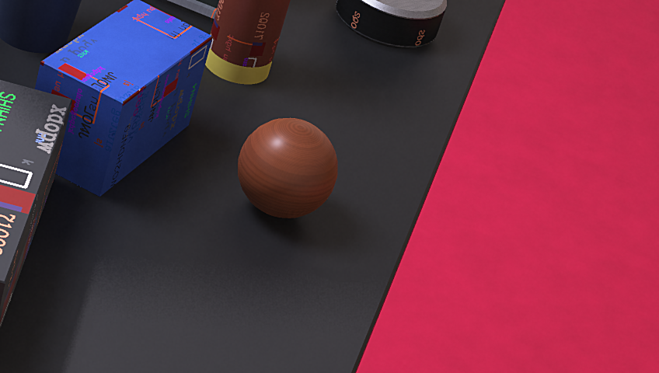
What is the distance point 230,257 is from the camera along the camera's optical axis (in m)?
1.247

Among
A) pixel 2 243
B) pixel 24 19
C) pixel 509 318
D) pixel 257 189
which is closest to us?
pixel 2 243

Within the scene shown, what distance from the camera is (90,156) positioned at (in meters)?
1.251

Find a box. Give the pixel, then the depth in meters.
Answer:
(123, 92), 1.231 meters

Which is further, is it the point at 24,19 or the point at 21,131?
the point at 24,19

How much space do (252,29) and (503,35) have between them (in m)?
2.003

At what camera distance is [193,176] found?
1310 mm

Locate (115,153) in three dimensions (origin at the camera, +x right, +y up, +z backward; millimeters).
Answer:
(-138, 21, -1251)

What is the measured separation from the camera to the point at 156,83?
126.1 centimetres

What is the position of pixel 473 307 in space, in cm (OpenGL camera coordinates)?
(19.9, -16.7, -268.0)

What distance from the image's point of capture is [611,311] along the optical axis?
276.2 cm

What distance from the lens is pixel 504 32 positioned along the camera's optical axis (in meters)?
3.374

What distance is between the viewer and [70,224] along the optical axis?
1.230 meters

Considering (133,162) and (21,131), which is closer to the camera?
(21,131)

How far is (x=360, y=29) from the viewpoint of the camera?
1.525 m

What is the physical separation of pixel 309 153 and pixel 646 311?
5.279ft

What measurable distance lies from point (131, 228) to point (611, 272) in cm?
169.2

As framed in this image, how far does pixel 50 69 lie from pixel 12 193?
129 millimetres
